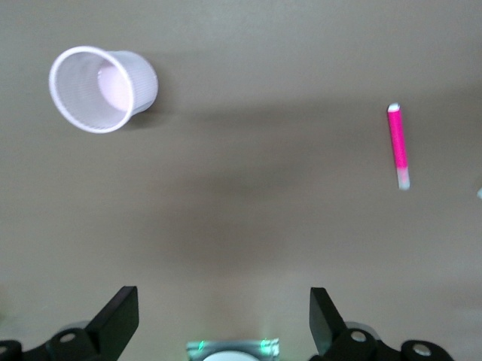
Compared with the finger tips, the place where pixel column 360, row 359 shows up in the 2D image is lower.
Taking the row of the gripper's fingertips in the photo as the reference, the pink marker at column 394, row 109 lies above it.
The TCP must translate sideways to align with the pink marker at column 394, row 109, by 21.6 cm right.
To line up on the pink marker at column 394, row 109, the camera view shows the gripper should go up.
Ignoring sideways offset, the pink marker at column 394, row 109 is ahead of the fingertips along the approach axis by 24.6 cm.
